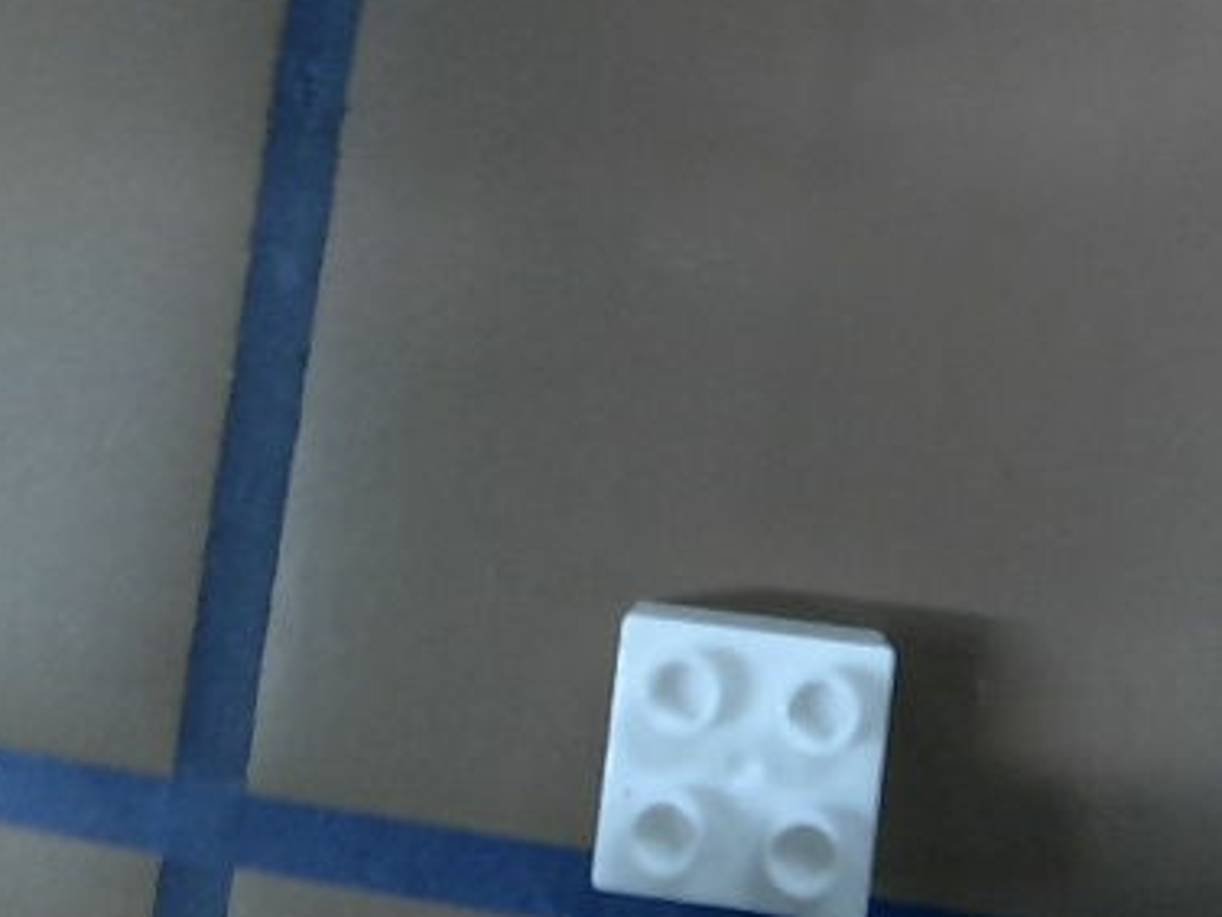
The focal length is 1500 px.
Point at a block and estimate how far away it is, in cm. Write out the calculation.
Location: (745, 743)
Opposite edges: (727, 906), (762, 619)
Size in pixels = √((762 − 727)² + (906 − 619)²) = 289 px
True size ≈ 3.1 cm
Distance = focal length × true size / size in pixels = 1500 × 3.1 / 289 = 16.1 cm
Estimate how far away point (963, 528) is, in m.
0.17
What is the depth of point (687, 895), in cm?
16.5
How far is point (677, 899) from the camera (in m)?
0.17
